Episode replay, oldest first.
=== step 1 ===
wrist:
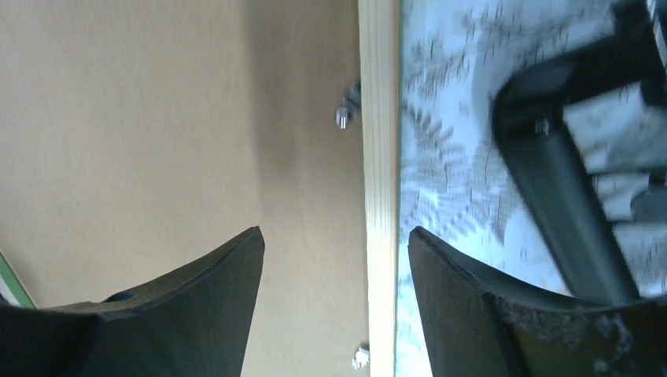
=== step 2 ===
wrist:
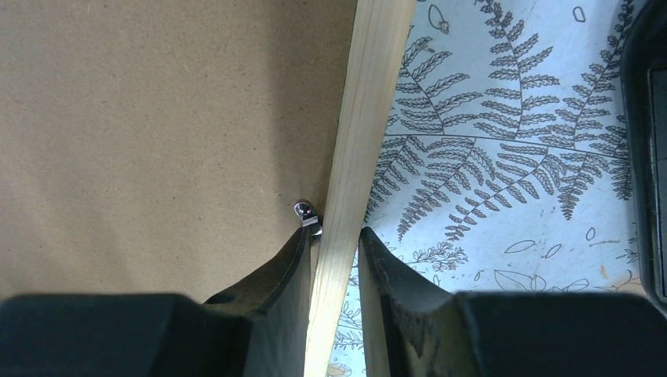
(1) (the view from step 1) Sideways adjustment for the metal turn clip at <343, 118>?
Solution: 0.4 centimetres to the right.
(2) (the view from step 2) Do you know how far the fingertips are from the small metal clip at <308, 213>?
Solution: 1.5 centimetres.
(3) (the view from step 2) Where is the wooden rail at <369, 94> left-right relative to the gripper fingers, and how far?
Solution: 1.2 centimetres to the right.
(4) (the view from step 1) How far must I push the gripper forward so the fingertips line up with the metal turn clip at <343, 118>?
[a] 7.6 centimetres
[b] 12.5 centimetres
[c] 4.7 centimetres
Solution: c
